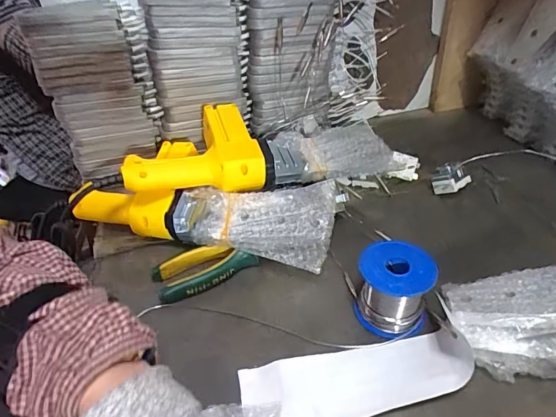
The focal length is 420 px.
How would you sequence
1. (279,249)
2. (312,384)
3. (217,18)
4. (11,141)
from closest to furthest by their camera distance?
(312,384) → (279,249) → (217,18) → (11,141)

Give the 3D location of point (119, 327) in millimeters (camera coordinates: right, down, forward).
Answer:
(-93, 70, 245)

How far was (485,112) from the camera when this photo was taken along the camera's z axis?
0.673m

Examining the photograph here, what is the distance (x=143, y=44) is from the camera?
1.698 ft

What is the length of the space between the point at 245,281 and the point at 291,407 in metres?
0.140

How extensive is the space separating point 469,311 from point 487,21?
1.475 ft

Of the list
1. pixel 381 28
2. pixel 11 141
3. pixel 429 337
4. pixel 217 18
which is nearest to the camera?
pixel 429 337

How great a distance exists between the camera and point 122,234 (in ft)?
1.646

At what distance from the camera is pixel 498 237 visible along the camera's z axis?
0.468 metres

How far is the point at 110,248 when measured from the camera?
1.590 ft

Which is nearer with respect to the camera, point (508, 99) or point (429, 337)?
point (429, 337)

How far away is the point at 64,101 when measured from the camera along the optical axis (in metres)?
0.510

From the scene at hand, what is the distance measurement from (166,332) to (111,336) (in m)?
0.152

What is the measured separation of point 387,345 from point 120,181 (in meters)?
0.313

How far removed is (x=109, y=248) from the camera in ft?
1.589

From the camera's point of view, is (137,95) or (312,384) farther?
(137,95)

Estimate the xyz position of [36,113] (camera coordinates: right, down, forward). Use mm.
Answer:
(-561, -221, 971)

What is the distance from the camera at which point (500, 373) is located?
0.333 metres

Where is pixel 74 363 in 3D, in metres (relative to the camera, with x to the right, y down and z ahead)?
(-0.108, 0.082, 0.221)

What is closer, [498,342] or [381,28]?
[498,342]

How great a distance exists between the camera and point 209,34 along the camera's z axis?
1.688ft

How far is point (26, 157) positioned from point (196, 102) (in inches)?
26.95

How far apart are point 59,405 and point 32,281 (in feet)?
0.291
